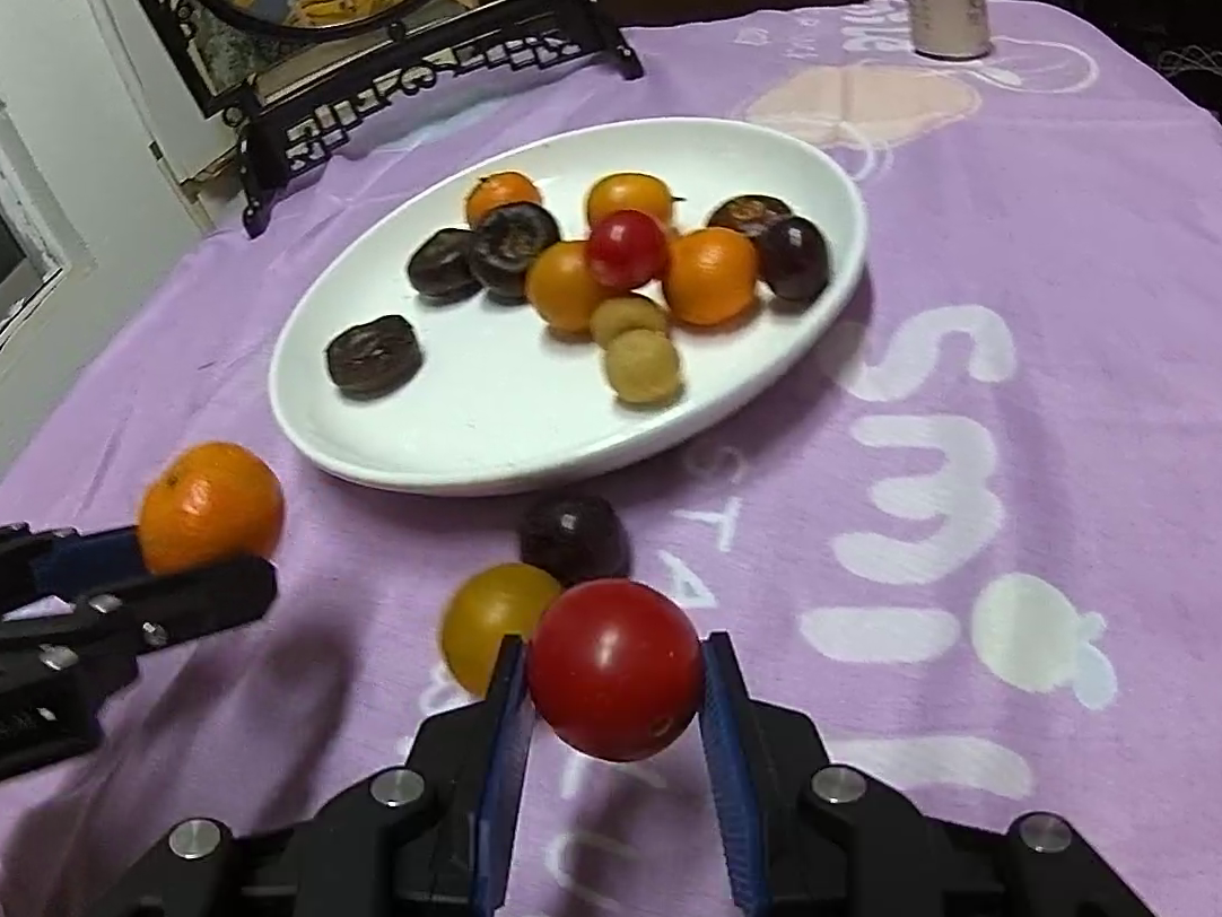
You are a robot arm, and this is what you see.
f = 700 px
Operator: If this photo were flipped horizontally, which side would the drink can at (944, 0) be on, left or right?
Robot: Left.
Operator: If a zoomed-in crop is centered on the drink can at (944, 0) and I want it on the red tomato at (617, 670) instead, which way do I slide the crop, left or right?
Robot: Left.
Operator: If two balls were rolled at equal speed straight from the camera, one to the red tomato at (617, 670) and one to the drink can at (944, 0), which object would be hit first, the red tomato at (617, 670) or the drink can at (944, 0)?
Robot: The red tomato.
